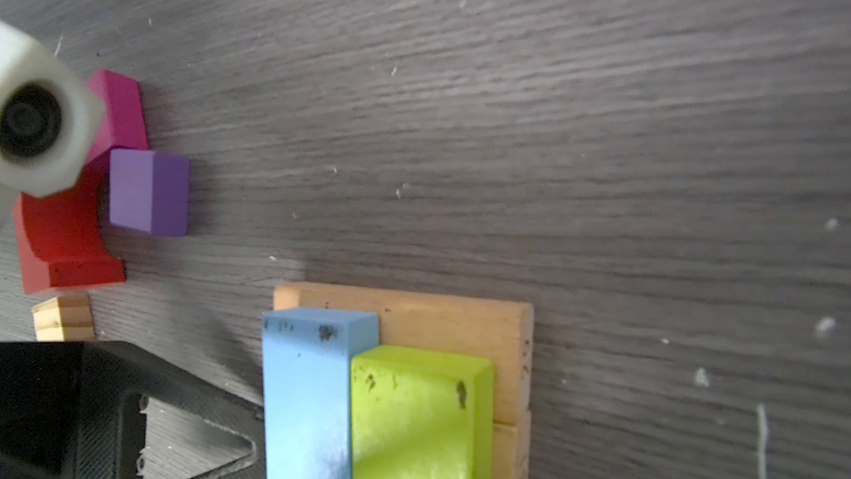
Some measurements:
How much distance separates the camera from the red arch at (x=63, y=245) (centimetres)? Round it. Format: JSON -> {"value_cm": 19}
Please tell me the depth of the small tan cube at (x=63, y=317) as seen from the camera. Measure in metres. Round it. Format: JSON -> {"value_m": 0.20}
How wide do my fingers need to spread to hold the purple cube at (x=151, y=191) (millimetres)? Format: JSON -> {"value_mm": 32}
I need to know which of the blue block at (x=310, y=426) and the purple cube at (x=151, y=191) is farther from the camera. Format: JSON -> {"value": "purple cube"}
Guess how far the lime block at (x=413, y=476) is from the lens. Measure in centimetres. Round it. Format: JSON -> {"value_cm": 9}
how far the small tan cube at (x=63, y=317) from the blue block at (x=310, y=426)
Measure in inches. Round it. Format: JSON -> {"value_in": 7}
